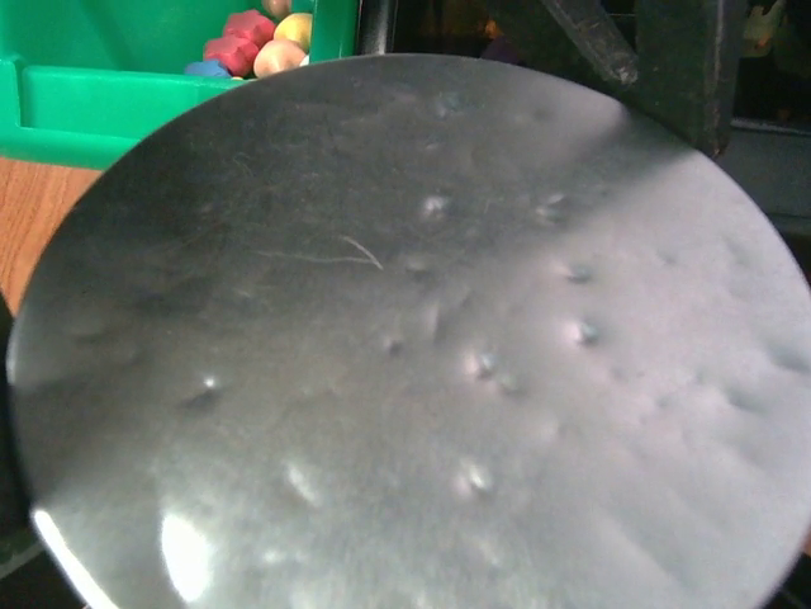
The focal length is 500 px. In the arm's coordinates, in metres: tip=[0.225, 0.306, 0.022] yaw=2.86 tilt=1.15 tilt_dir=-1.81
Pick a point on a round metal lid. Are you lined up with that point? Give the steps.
Round metal lid: at (415, 333)
Going straight down, the gripper lands at: (411, 479)
Offset right in the image ≈ 0.005 m
Offset up in the image ≈ -0.008 m, after correcting for the viewing angle (in raw pixels, the point is above the landing spot)
Image right, in the arm's axes = (cos(yaw), sin(yaw)) = (cos(2.86), sin(2.86)) = (-0.961, 0.278)
Image up, in the arm's axes = (-sin(yaw), cos(yaw)) = (-0.278, -0.961)
Move = offset right × image right + offset up × image up = 0.005 × (-0.961, 0.278) + (-0.008) × (-0.278, -0.961) = (-0.003, 0.009) m
Goal = tip + move = (0.225, 0.306) + (-0.003, 0.009) = (0.222, 0.315) m
Distance to move = √((-0.003)² + 0.009²) = 0.009 m
Lined up (within 0.02 m)? 0.009 < 0.02, so yes
